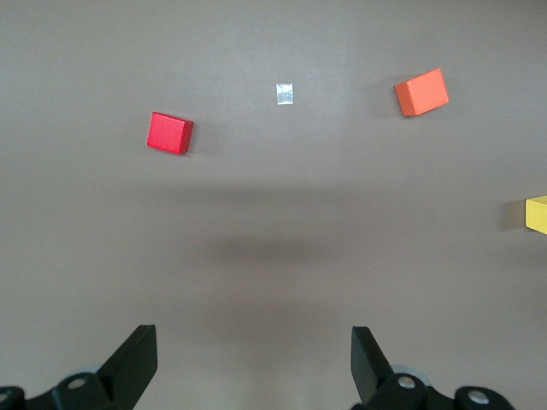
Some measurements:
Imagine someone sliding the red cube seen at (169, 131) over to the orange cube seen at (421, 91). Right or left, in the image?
right
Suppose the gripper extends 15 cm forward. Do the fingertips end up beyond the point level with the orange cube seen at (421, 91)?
no
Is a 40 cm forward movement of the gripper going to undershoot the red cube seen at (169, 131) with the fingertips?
no
